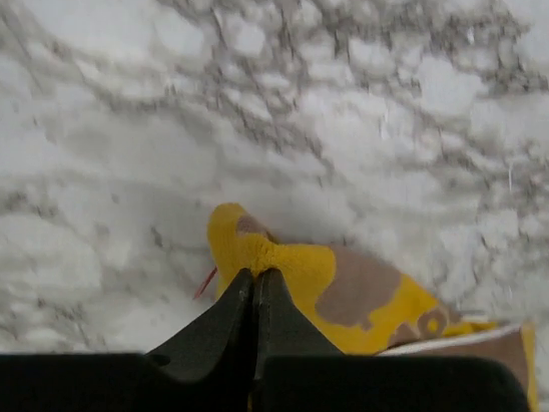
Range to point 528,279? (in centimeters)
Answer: 39.8 centimeters.
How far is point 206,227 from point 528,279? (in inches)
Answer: 11.9 inches.
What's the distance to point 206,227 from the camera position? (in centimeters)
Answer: 31.4 centimeters.
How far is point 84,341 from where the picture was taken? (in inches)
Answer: 12.2 inches.
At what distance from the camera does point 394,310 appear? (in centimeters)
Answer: 35.7 centimeters.
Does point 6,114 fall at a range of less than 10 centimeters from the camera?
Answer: No.
